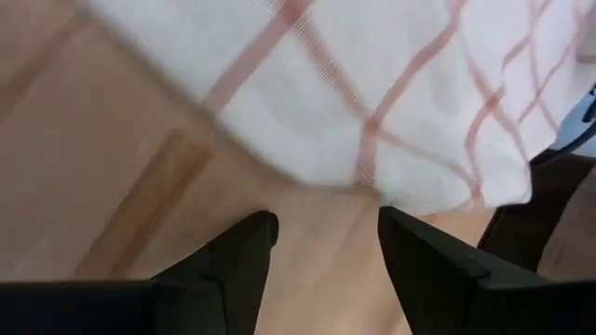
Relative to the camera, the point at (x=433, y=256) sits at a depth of 2.8 inches.
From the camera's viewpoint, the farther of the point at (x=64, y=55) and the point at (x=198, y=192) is the point at (x=198, y=192).
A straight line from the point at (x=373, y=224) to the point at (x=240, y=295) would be 3.2 inches long.
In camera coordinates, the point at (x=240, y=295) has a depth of 2.7 inches.
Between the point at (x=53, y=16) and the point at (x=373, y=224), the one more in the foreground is the point at (x=53, y=16).
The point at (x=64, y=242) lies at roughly 3.0 inches from the camera.
